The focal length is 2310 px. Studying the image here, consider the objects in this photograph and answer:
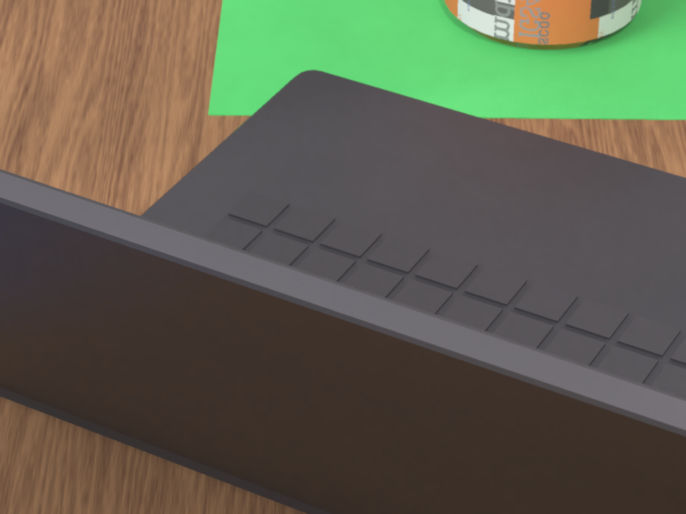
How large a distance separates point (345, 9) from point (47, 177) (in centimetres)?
16.9

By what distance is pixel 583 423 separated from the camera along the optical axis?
50.5 cm

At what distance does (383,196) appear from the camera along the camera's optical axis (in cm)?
84.0

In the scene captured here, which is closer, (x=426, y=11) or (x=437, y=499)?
(x=437, y=499)

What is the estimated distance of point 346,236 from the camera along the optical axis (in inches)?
32.21

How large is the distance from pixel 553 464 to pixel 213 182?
32.5cm

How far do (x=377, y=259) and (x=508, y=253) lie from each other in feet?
0.152

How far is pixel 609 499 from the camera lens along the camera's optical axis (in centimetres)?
55.3

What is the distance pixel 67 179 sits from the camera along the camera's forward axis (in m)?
0.871

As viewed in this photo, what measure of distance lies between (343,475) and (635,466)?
0.504 ft

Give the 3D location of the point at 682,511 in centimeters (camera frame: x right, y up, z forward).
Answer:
(7.8, -5.9, 53.4)

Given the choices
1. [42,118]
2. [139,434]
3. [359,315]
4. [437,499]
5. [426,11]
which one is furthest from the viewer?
[426,11]

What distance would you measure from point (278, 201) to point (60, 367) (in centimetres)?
16.7

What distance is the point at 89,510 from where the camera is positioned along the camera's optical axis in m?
0.722

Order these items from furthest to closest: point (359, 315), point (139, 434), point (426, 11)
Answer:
point (426, 11) > point (139, 434) > point (359, 315)

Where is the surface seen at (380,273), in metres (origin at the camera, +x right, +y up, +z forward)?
(0.013, -0.006, 0.800)

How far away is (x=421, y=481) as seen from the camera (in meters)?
0.620

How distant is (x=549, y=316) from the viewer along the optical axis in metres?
0.780

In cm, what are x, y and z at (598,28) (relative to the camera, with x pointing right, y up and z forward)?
(10.4, 9.3, 94.0)

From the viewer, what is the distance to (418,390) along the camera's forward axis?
0.539m

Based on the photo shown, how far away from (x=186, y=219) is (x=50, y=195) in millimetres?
282

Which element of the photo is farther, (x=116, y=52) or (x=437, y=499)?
(x=116, y=52)
